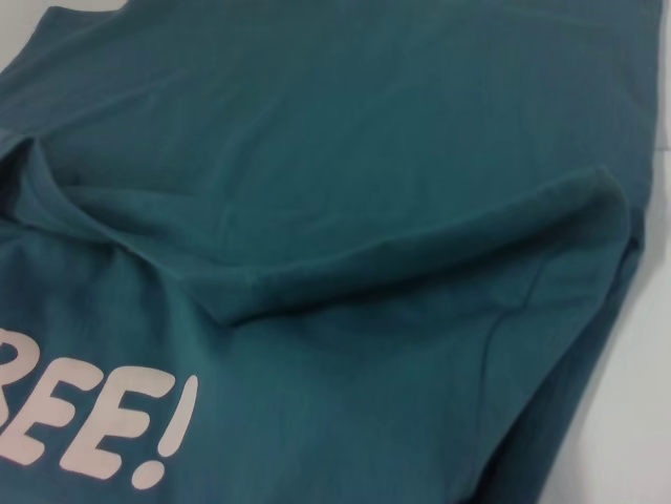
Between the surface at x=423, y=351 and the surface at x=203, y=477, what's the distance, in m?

It's about 0.103 m.

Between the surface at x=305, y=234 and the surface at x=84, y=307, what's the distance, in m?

It's about 0.124 m.

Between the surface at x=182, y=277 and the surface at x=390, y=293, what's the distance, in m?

It's about 0.111 m.

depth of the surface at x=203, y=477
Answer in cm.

25.8 cm, roughly.

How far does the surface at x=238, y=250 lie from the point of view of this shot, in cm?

Depth: 34.6 cm.

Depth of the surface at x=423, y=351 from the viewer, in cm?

The depth is 27.1 cm.

